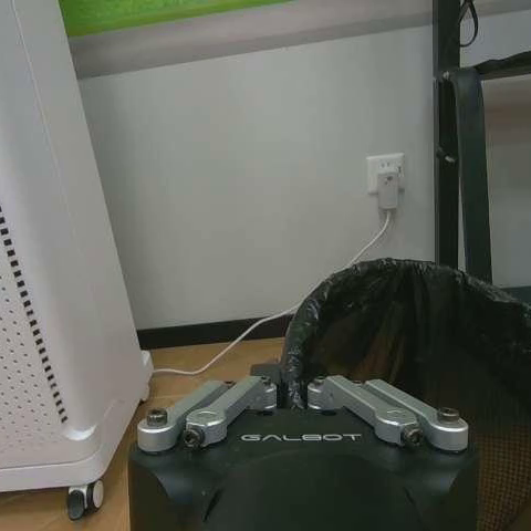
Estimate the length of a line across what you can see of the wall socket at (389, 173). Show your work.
Actual size ≈ 8.1 cm
Endpoints: (368, 174), (403, 173)
Size in the image = √((403 − 368)² + (174 − 173)²) = 35 px
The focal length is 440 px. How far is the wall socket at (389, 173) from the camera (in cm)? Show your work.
Depth = focal length × actual size / size in the image = 440 × 8.1 / 35 = 101.8 cm
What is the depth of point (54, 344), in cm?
59.9
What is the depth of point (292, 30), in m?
0.931
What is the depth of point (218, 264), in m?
1.113
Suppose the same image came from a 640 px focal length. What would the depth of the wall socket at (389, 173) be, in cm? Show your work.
Depth = focal length × actual size / size in the image = 640 × 8.1 / 35 = 148.1 cm
